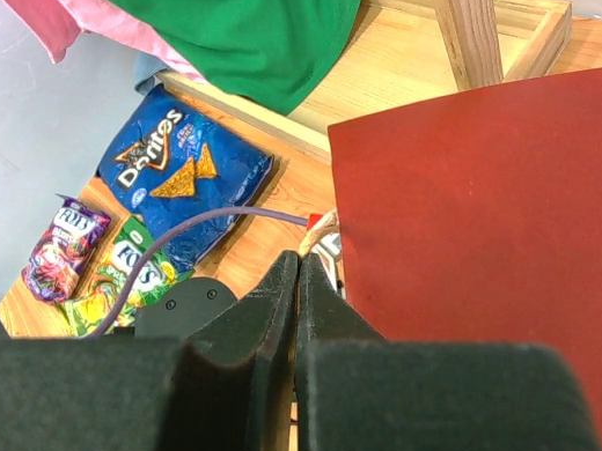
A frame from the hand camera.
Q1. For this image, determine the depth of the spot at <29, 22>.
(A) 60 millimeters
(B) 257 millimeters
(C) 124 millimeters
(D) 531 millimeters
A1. (D) 531 millimeters

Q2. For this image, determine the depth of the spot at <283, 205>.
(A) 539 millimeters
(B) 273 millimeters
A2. (A) 539 millimeters

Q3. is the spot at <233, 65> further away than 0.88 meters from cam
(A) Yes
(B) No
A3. (B) No

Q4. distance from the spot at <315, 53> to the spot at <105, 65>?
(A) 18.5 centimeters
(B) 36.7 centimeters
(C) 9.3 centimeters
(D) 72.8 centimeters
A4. (B) 36.7 centimeters

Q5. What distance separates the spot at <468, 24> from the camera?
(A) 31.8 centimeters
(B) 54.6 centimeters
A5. (A) 31.8 centimeters

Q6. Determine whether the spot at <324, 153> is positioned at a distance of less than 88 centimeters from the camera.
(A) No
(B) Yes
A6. (B) Yes

